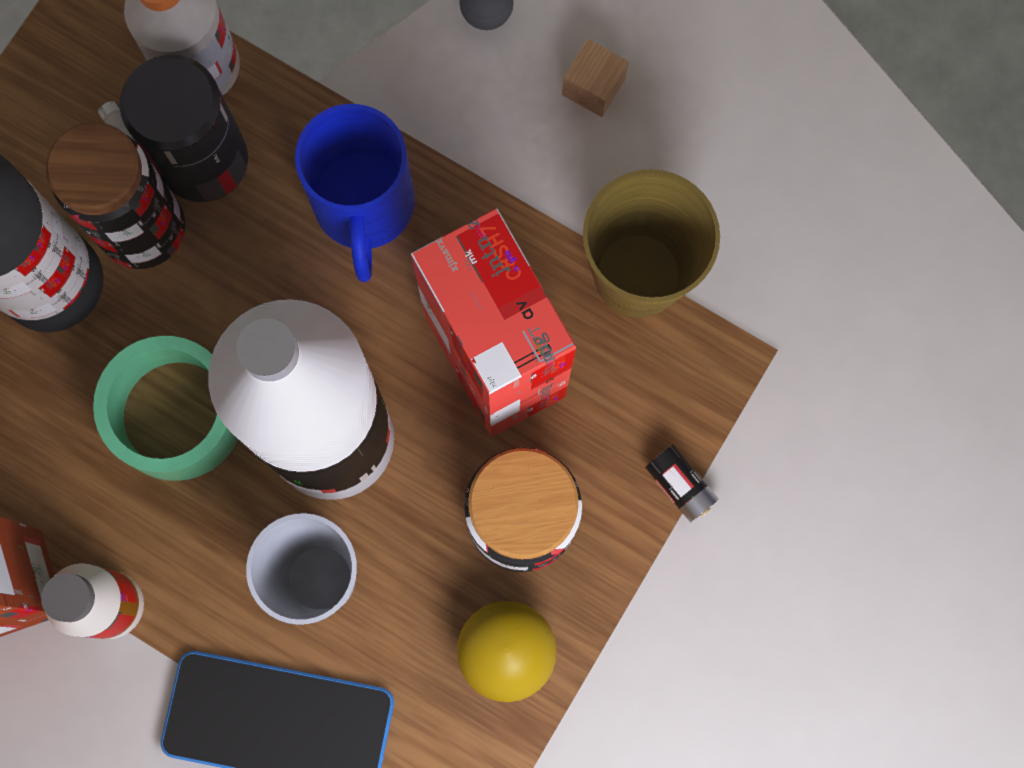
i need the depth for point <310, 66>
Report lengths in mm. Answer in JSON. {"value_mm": 2012}
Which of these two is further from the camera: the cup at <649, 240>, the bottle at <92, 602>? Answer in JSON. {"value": "cup"}
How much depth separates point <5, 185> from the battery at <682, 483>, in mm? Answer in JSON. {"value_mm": 146}
